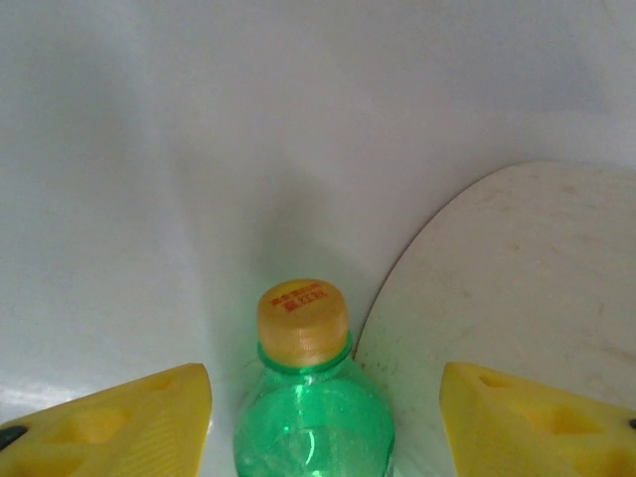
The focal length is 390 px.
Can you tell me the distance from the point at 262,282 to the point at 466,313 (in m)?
0.08

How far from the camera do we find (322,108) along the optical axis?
0.14 meters

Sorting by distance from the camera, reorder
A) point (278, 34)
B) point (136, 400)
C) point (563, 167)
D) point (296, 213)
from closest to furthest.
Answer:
point (136, 400) < point (278, 34) < point (296, 213) < point (563, 167)

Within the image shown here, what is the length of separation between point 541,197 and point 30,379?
0.650 ft

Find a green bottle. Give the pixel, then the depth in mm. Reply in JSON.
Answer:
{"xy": [313, 427], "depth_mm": 127}

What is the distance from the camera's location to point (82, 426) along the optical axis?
0.229ft

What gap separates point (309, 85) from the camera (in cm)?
13.9

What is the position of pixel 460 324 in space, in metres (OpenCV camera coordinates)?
(0.054, 0.033, 0.147)

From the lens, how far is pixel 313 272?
165 mm

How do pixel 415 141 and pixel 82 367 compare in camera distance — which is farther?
pixel 415 141

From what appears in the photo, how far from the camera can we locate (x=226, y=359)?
158 millimetres

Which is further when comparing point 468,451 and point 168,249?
point 168,249

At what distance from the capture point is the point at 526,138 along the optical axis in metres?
0.20

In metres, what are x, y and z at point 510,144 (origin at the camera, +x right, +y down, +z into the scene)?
(0.099, -0.048, 0.201)

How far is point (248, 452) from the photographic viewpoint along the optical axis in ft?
0.45

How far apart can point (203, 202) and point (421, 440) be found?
0.397 ft

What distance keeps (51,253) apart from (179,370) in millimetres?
62

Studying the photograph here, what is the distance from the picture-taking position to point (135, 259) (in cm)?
12.8
